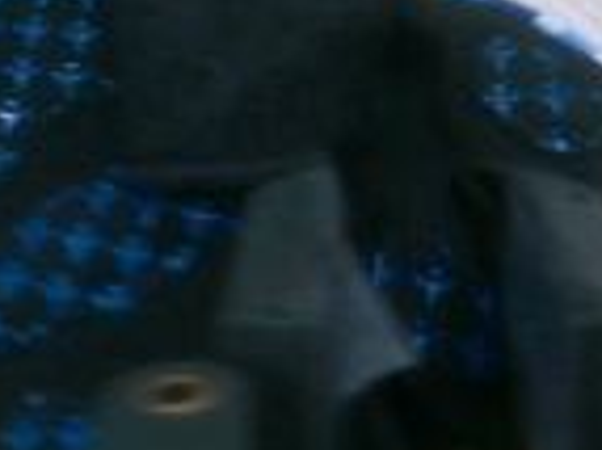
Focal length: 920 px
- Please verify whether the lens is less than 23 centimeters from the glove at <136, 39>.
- Yes.
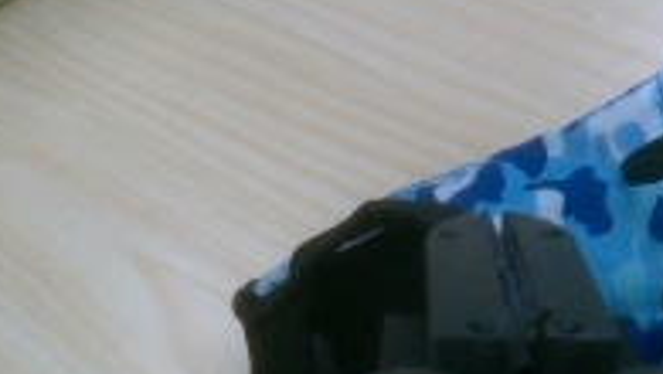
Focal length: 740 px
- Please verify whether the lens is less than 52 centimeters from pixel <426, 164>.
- Yes.
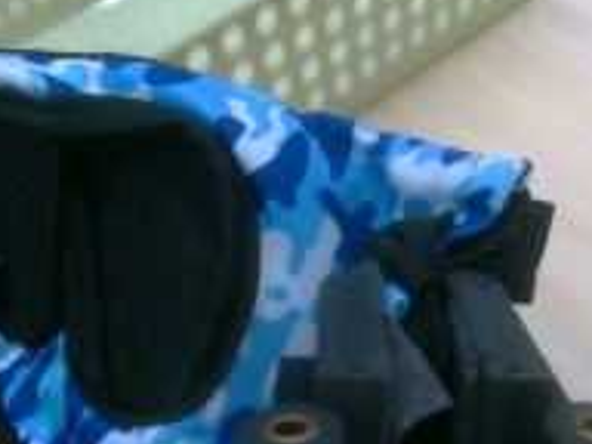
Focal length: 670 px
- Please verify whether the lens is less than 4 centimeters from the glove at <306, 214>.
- No.
